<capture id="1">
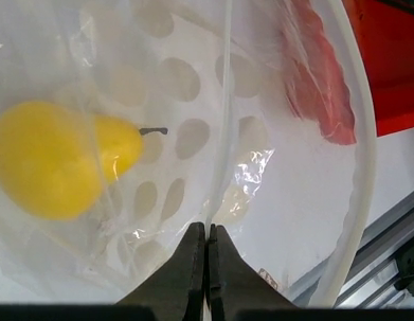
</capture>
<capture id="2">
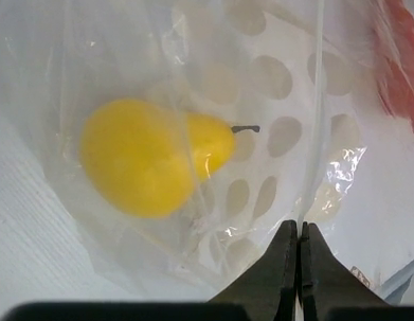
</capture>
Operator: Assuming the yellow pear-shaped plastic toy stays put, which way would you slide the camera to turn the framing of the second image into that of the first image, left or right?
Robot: Right
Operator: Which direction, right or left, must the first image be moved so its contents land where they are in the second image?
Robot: Right
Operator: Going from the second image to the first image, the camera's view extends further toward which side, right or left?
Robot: Right
